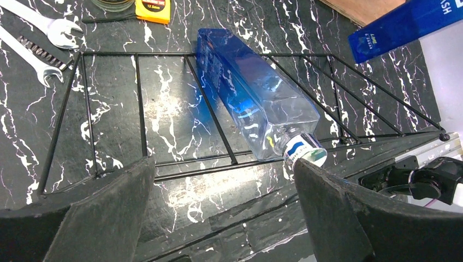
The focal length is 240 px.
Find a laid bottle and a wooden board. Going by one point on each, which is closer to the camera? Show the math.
Laid bottle: at (272, 111), depth ≈ 22.7 cm
Wooden board: at (362, 12), depth ≈ 57.2 cm
Comparison: 22.7 < 57.2
Closer to the camera: laid bottle
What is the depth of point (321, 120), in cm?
52.4
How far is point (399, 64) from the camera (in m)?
0.621
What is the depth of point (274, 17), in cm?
50.3
